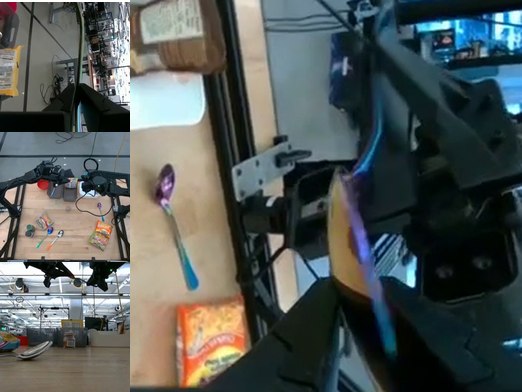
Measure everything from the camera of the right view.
In this photo, of the thin flat food packet at pixel (x=353, y=224) and the surface at (x=215, y=141), the one closer to the camera is the thin flat food packet at pixel (x=353, y=224).
In the depth comparison of the surface at (x=184, y=177) and the surface at (x=461, y=357), the closer one is the surface at (x=461, y=357).
Between the surface at (x=242, y=35) and the surface at (x=163, y=174), the one lying at greater depth is the surface at (x=242, y=35).
The surface at (x=309, y=369) is at a depth of 61 mm.
The straight-line distance between the thin flat food packet at pixel (x=353, y=224) and the surface at (x=309, y=369) is 37 mm.
Taking depth into account, the surface at (x=461, y=357) and the surface at (x=242, y=35) are 657 mm apart.
The distance between the camera and the surface at (x=412, y=336) comes out to 76 mm.
